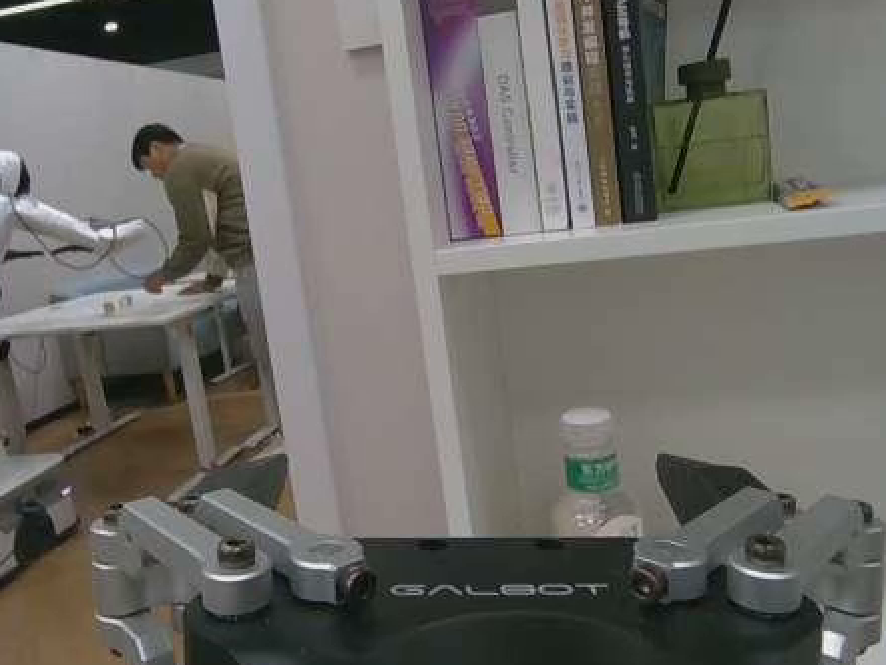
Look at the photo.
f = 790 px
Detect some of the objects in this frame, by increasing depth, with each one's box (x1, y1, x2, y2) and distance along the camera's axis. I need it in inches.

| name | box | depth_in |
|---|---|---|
| small yellow object | [776, 177, 832, 211] | 22.8 |
| clear plastic bottle | [552, 408, 643, 538] | 24.0 |
| white book | [478, 12, 542, 235] | 24.0 |
| green glass diffuser bottle | [653, 58, 773, 211] | 25.0 |

